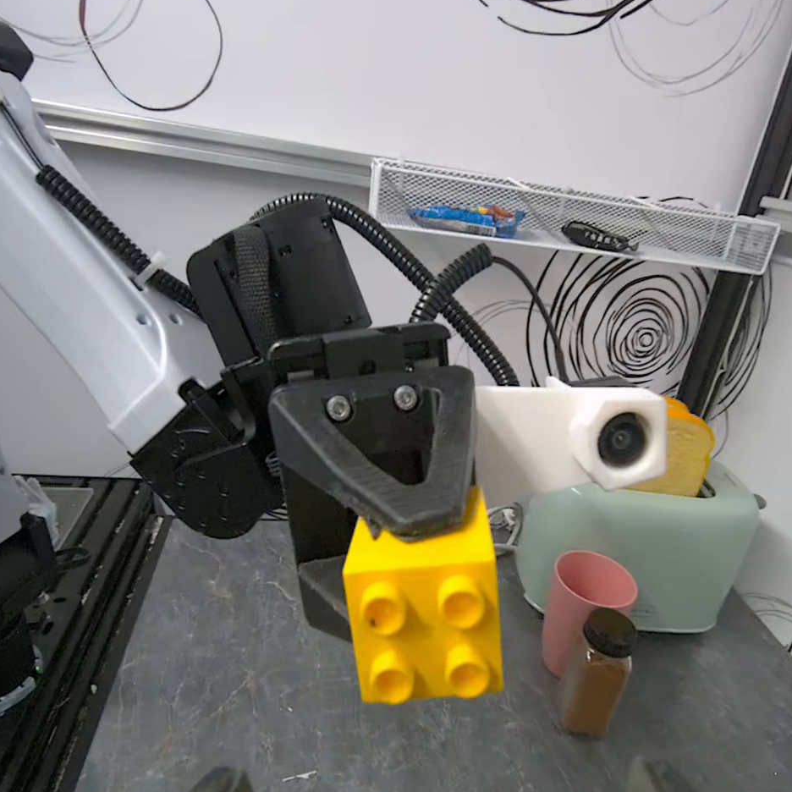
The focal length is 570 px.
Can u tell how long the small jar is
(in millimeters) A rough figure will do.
113
